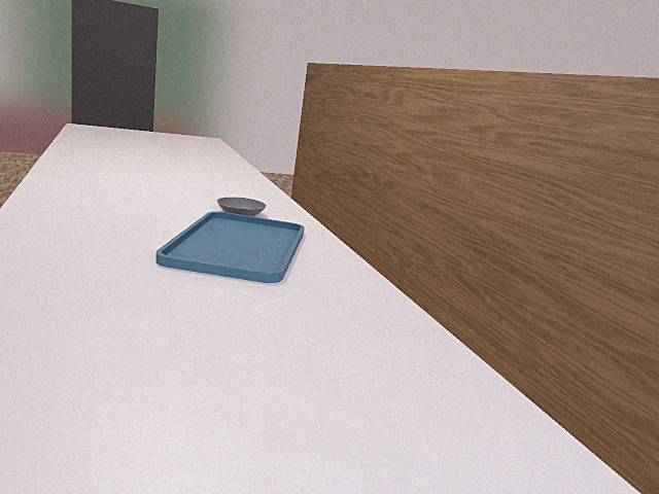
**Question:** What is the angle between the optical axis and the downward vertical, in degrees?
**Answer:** approximately 73°

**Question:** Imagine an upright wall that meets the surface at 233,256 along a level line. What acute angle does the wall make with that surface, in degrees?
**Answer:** approximately 90°

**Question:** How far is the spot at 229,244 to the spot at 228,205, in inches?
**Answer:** approximately 8.8 in

